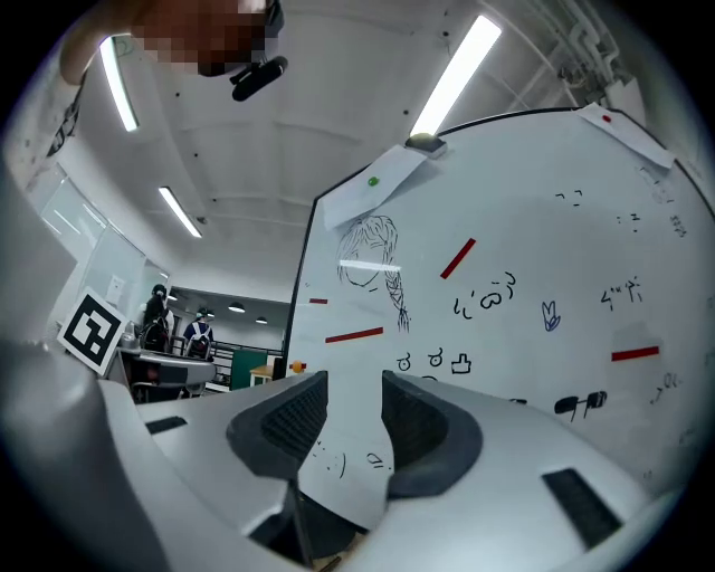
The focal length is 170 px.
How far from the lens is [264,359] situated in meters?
2.92

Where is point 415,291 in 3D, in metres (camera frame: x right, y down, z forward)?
(0.091, 0.006, 0.261)

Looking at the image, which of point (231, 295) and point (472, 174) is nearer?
point (472, 174)

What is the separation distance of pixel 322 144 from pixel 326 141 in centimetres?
8.8

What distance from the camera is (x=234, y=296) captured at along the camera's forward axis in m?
3.63

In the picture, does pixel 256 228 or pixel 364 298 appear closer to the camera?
pixel 364 298

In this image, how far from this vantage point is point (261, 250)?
3.86m

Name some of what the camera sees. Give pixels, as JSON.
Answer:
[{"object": "board", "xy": [536, 225]}]

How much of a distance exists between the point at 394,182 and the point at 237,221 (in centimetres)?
425.5

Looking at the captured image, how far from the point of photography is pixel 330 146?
2.02 m

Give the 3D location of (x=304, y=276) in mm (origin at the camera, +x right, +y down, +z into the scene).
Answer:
(-148, -30, 455)

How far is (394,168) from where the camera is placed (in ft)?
1.26

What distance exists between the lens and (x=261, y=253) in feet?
12.65

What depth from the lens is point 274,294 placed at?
3.85m

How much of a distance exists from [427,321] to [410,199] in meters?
0.26

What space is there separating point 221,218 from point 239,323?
310.6 cm

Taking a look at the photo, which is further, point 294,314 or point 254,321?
point 254,321

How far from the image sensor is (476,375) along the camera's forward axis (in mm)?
171
